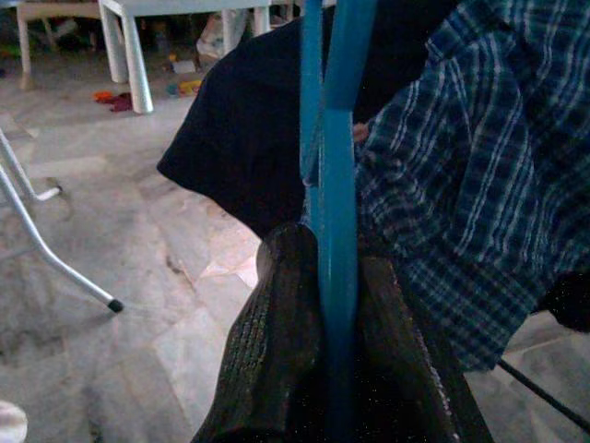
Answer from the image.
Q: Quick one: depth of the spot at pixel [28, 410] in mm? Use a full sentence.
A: The camera is separated from the spot at pixel [28, 410] by 705 millimeters.
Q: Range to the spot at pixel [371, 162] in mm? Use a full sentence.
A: From the viewpoint of this photo, the spot at pixel [371, 162] is 224 millimeters away.
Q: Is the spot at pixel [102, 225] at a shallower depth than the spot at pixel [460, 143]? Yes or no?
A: no
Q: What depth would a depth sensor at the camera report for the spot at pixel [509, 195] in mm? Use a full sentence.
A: Relative to the camera, the spot at pixel [509, 195] sits at a depth of 219 millimeters.
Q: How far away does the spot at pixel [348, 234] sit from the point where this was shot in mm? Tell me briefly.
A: The spot at pixel [348, 234] sits 69 millimeters from the camera.
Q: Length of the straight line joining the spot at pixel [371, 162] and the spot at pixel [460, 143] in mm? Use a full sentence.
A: The vector from the spot at pixel [371, 162] to the spot at pixel [460, 143] has a length of 54 millimeters.
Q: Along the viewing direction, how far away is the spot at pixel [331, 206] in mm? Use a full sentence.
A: Along the camera's viewing axis, the spot at pixel [331, 206] is 70 millimeters out.
